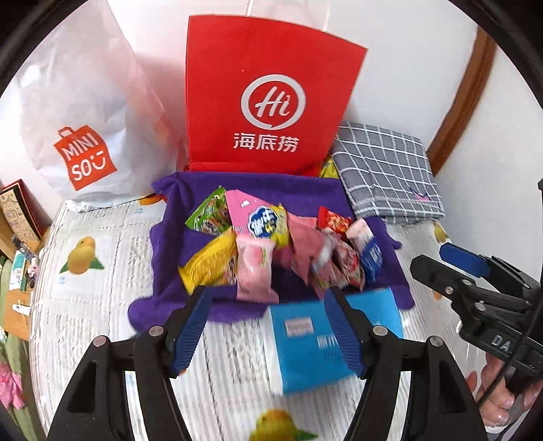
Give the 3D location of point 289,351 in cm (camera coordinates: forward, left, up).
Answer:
(16.2, -2.0, -10.1)

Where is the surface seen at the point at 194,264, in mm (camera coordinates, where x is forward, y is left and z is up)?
(209, 77, -31)

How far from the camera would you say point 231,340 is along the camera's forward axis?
0.210 metres

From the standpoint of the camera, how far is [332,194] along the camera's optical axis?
0.351 metres

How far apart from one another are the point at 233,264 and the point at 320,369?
0.139 m

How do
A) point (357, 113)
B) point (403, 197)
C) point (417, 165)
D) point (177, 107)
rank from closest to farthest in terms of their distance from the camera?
1. point (177, 107)
2. point (403, 197)
3. point (357, 113)
4. point (417, 165)

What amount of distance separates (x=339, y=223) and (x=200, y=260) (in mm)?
207

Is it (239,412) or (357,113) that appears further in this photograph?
(357,113)

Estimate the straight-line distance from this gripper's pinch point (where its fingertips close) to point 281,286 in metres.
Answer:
0.127

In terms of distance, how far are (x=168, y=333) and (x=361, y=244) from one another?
0.896ft

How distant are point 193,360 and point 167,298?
0.249 feet

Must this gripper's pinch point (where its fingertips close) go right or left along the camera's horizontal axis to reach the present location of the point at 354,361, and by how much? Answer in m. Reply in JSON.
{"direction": "right", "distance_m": 0.035}

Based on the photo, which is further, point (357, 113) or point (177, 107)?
point (357, 113)

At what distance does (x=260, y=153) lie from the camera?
30.0cm

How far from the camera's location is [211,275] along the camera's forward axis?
0.203 m

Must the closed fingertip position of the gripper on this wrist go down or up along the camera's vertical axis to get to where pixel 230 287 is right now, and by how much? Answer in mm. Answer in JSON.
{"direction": "down", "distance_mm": 23}

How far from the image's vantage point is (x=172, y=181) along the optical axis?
27.7cm

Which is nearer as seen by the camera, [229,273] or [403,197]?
[229,273]

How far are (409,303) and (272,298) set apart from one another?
22.8 cm

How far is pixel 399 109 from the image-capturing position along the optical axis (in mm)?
377

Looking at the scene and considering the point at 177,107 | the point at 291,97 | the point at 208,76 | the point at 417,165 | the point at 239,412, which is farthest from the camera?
the point at 417,165

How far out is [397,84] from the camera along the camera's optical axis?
31.9 centimetres

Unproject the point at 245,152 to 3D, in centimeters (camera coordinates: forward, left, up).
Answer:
(29.5, 3.4, 12.5)

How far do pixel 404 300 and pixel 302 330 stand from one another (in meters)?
0.198

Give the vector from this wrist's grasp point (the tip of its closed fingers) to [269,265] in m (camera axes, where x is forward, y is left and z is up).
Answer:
(0.082, -0.002, 0.005)

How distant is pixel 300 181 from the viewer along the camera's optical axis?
1.105 ft

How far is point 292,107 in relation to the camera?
9.43 inches
